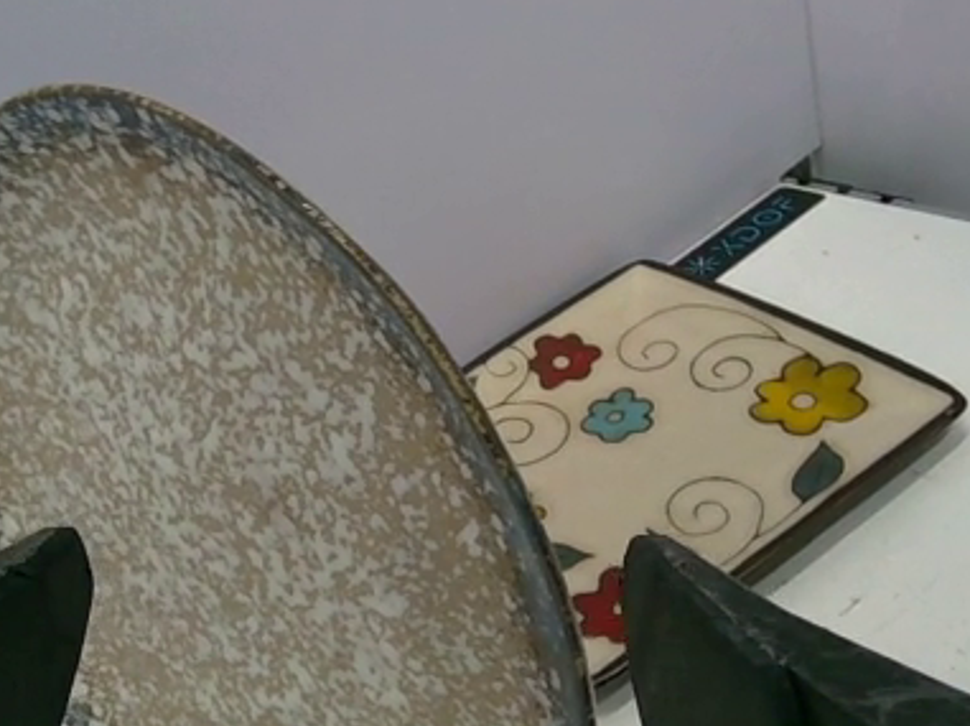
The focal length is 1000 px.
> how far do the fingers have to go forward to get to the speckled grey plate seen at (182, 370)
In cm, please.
approx. 9.9 centimetres
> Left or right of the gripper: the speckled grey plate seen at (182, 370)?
left
